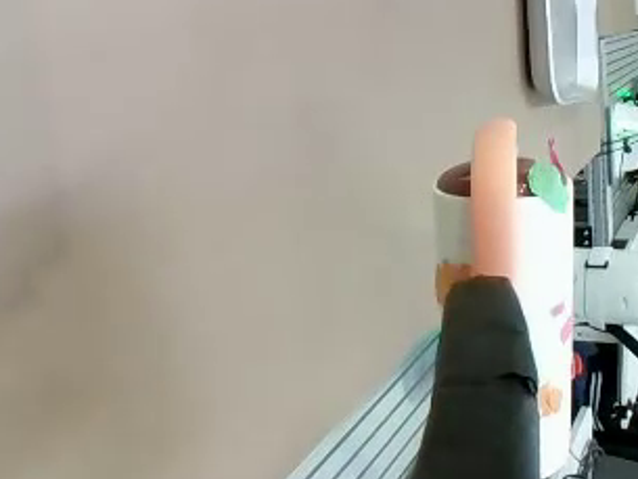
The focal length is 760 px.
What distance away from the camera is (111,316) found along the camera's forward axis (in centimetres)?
29.5

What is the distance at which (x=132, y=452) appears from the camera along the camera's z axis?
30.4cm

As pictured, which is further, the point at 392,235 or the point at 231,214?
the point at 392,235

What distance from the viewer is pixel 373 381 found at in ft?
1.630

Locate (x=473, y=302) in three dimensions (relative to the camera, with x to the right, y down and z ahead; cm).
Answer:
(3.2, 1.3, 15.3)

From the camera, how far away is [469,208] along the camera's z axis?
195 millimetres

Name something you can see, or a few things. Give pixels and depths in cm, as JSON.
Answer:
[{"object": "lint roller", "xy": [507, 245], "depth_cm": 17.7}, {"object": "table", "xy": [70, 109], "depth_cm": 27.3}]

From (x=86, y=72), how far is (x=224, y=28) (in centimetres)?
9.0

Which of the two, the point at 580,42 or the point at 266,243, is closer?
the point at 266,243

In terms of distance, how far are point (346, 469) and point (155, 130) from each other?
52.0 centimetres

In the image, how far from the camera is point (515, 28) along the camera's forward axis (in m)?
0.731

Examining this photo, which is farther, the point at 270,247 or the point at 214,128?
the point at 270,247

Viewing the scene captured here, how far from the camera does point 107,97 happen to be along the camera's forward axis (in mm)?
288

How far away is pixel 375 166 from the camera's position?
1.590ft

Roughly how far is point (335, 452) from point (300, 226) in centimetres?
37.3

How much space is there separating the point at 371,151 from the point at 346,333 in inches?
4.57

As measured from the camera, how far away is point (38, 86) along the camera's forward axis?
10.19 inches

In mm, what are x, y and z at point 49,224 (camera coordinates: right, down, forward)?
(-99, -7, 266)
